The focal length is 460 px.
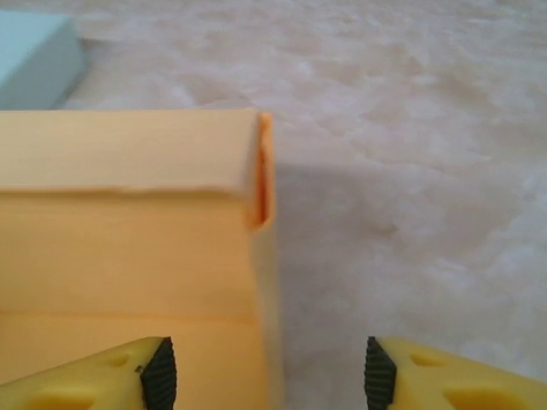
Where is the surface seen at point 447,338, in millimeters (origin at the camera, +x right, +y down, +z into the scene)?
(72, 55, 189)

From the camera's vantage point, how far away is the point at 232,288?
0.581 feet

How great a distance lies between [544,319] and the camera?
7.64 inches

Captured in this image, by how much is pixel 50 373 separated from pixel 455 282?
177 millimetres

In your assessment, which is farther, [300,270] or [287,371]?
[300,270]

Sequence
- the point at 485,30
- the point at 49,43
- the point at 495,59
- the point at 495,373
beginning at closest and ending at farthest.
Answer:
the point at 495,373 < the point at 49,43 < the point at 495,59 < the point at 485,30

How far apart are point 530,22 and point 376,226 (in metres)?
0.240

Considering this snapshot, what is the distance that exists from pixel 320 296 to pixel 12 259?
12.5 centimetres

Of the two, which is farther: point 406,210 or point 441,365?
point 406,210

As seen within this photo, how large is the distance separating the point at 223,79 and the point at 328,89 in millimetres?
71

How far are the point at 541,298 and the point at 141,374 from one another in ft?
0.616

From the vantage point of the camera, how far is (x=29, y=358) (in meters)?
0.185

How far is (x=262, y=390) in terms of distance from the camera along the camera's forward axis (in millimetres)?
177

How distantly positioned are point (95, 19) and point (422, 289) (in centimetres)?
31.7

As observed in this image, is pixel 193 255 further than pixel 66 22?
No

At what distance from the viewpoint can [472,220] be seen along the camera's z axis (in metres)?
0.227

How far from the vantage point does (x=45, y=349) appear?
0.187 metres

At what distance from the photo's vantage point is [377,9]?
1.170 ft

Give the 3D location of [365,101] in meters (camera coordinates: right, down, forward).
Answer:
(0.058, -0.066, 0.286)

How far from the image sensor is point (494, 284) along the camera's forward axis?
20.5 centimetres

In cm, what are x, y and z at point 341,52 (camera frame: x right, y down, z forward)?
(4.8, -10.9, 32.0)

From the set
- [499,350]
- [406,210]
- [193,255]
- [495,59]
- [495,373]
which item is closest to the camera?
[495,373]

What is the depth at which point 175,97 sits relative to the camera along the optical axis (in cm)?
29.1
